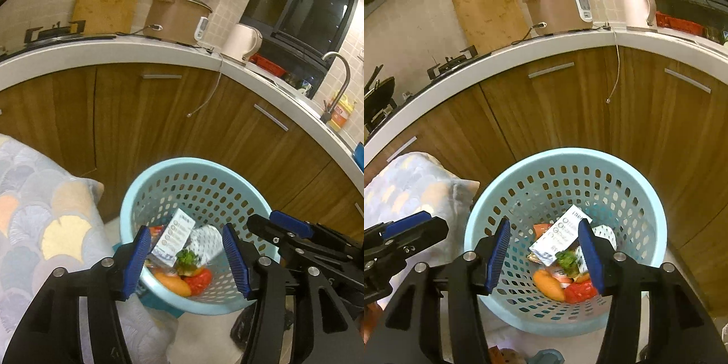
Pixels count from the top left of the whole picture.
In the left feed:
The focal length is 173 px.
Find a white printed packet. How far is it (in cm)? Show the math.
Position in the image: (174, 238)
Opposite edges: (163, 231), (185, 244)
Span in the image = sqrt((185 - 163)^2 + (244 - 231)^2) = 26 px
True span: about 5.5 cm
Depth = focal length * true span / span in the image = 173 * 5.5 / 26 = 36.6 cm
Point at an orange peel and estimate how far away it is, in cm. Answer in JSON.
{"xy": [174, 282], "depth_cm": 32.7}
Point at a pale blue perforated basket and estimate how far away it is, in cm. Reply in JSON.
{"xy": [187, 168], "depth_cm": 32.8}
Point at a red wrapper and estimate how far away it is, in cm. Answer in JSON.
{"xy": [200, 279], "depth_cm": 34.8}
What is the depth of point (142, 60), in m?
0.328
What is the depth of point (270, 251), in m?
0.259
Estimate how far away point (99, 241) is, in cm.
14.0
